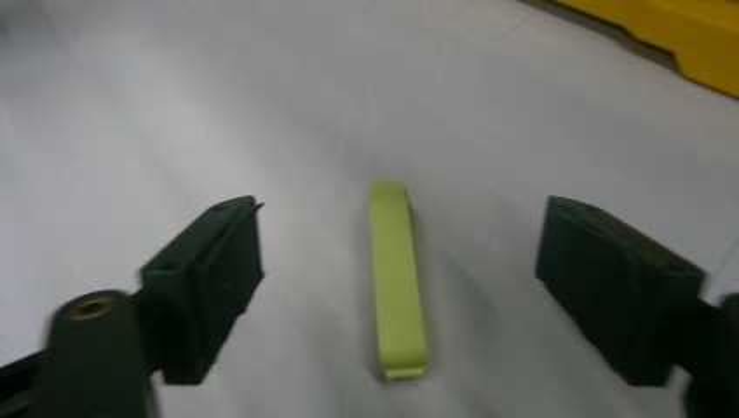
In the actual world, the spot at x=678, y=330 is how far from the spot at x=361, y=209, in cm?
about 9.6 centimeters

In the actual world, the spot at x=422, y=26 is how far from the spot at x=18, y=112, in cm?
about 20.4 centimeters

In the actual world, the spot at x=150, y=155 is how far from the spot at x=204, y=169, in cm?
about 2.8 centimeters

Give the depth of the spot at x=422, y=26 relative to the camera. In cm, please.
about 19.5 centimeters

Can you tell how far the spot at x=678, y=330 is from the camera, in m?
about 0.064 meters

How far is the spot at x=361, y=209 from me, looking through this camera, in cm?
about 14.0 centimeters

